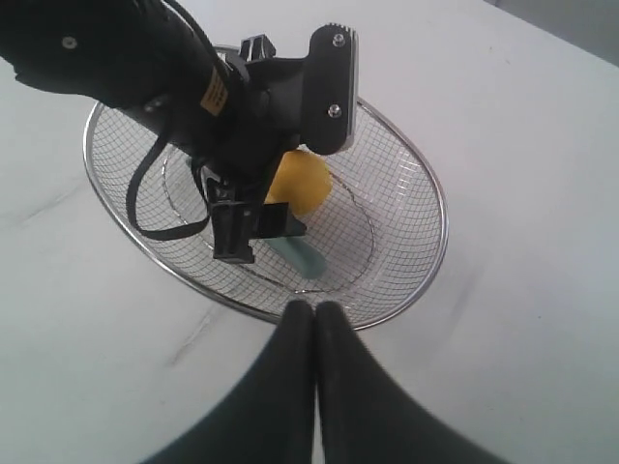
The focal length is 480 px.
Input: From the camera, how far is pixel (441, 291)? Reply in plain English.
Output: In camera coordinates, pixel (441, 291) has a depth of 0.416 m.
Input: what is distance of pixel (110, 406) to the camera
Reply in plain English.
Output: From where the picture was taken, pixel (110, 406) is about 0.353 m away.
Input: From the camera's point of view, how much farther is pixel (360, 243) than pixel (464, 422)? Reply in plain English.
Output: Depth-wise, pixel (360, 243) exceeds pixel (464, 422) by 0.061 m.
